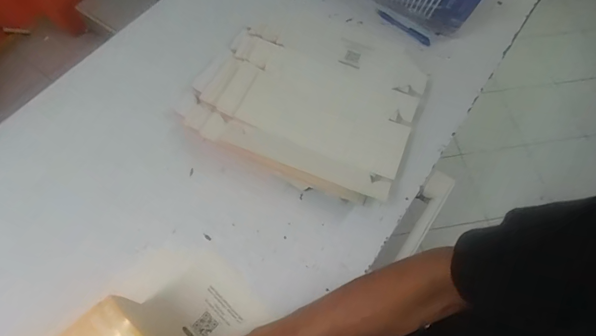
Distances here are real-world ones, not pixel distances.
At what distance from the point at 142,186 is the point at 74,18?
1474 mm

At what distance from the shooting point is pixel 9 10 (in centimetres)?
156.8

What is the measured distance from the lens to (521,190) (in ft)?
6.054

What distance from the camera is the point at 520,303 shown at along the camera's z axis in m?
0.373

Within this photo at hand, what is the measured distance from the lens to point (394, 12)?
2.516 ft

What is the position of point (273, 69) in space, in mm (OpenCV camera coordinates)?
(-46, -181, 668)

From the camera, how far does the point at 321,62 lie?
26.71 inches

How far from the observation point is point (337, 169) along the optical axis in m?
0.590

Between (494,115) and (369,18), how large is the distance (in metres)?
1.176

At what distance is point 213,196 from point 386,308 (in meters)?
0.331

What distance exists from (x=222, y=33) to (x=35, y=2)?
1.061 metres

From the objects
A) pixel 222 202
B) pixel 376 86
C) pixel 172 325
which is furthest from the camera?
pixel 376 86

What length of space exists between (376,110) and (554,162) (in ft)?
5.128

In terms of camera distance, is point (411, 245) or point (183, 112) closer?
point (183, 112)

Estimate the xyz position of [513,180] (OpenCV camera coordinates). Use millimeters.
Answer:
(1066, 63, 1809)

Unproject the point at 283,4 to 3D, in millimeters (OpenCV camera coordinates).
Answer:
(-36, -400, 895)

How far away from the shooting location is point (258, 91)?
65.7cm

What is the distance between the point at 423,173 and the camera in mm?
656

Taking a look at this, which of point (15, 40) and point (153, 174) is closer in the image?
point (153, 174)

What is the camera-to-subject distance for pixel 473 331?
407 mm

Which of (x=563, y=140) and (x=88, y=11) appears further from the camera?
(x=563, y=140)

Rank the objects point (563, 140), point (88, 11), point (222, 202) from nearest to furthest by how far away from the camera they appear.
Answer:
point (222, 202)
point (88, 11)
point (563, 140)

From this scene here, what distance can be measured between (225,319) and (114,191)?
289mm
